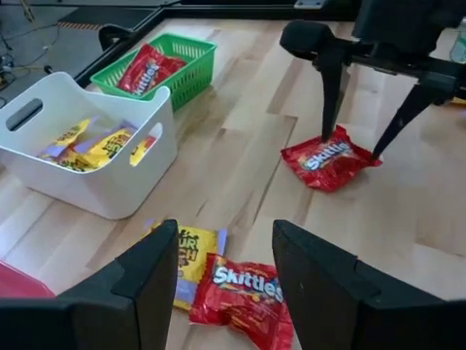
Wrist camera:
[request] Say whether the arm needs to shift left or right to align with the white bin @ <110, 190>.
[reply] I'd say left.
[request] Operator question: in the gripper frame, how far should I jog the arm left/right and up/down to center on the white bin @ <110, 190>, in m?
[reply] Move the gripper 0.091 m left and 0.054 m down.
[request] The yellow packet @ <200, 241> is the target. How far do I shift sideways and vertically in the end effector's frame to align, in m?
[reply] Move 0.008 m left and 0.094 m down.
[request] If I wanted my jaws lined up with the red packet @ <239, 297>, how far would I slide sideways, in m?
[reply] 0.020 m right or so.
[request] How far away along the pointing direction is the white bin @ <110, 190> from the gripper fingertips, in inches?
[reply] That'd be 6.8 in.
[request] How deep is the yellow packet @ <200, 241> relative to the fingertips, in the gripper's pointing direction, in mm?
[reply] 149 mm or so.
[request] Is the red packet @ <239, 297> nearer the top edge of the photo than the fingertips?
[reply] No.
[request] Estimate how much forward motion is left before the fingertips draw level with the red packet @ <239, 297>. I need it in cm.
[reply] The red packet @ <239, 297>: 9.3 cm.
